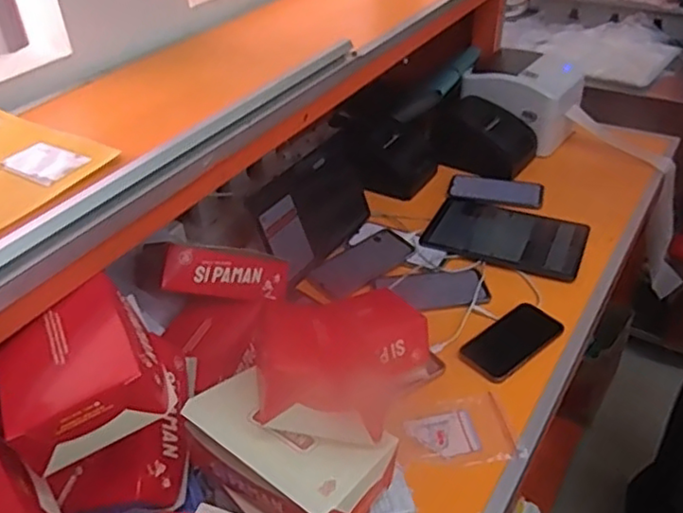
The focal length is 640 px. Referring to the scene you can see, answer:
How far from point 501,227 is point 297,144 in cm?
45.3

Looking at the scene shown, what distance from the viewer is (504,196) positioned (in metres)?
1.174

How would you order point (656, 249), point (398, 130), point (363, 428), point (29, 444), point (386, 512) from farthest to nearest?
point (656, 249) → point (398, 130) → point (386, 512) → point (363, 428) → point (29, 444)

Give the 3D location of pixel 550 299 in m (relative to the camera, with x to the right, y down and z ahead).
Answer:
(0.302, 0.062, 0.934)

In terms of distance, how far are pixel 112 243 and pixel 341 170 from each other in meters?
0.576

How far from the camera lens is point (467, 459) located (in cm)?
73.8

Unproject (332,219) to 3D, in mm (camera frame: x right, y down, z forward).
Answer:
(-16, -65, 1113)

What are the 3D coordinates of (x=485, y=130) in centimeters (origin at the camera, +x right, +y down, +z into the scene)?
(28.1, -24.6, 125.6)

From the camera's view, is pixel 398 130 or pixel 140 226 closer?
pixel 140 226

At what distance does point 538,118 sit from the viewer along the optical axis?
124.3cm

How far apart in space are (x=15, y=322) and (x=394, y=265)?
592 mm

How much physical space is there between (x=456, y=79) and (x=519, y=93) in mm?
130

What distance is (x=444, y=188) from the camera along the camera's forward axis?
1208 millimetres

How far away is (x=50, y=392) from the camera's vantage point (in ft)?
1.870

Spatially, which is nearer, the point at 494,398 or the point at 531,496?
the point at 494,398

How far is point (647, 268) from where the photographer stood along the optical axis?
4.700 feet

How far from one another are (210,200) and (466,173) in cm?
50.2

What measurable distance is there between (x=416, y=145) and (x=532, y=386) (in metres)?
0.576

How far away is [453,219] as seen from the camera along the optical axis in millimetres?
1103

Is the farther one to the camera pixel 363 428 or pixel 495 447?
pixel 495 447

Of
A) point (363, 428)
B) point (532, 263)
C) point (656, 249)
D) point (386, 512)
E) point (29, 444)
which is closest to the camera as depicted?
point (29, 444)

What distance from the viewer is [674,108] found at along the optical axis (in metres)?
1.684

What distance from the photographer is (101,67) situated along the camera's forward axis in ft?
3.052
